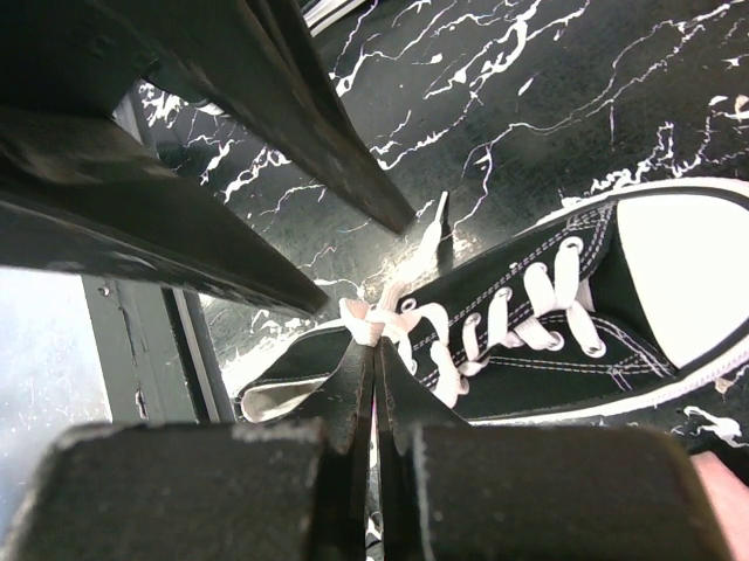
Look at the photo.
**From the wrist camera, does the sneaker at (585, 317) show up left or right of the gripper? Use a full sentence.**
To line up with the sneaker at (585, 317), the gripper must shift right.

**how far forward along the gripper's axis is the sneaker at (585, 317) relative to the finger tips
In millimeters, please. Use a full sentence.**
For the fingertips to be even with the sneaker at (585, 317), the arm must advance 24 millimetres.

